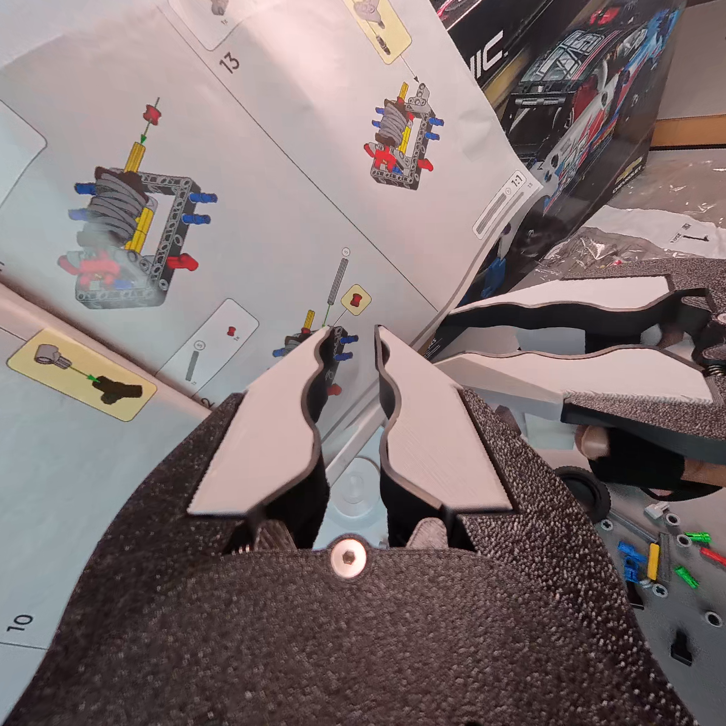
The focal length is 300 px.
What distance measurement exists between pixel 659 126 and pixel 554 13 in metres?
0.279

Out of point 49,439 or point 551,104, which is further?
point 551,104

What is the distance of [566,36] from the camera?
226mm

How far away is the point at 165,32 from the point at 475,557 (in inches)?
8.15

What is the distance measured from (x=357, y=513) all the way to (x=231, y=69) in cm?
34.3

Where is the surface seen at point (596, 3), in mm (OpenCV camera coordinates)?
(171, -263, 223)

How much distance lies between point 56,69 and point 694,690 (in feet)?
1.464

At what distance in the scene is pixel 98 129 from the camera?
0.119 metres

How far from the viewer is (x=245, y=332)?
15.1cm

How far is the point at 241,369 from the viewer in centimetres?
15.3

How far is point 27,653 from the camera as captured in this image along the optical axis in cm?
14.0

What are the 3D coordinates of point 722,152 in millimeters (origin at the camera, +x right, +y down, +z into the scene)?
(410, -240, 347)

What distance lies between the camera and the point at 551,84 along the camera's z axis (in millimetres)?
243

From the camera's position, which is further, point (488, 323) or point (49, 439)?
point (488, 323)

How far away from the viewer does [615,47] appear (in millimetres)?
252

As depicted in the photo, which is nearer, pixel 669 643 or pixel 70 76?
pixel 70 76

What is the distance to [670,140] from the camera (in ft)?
1.229
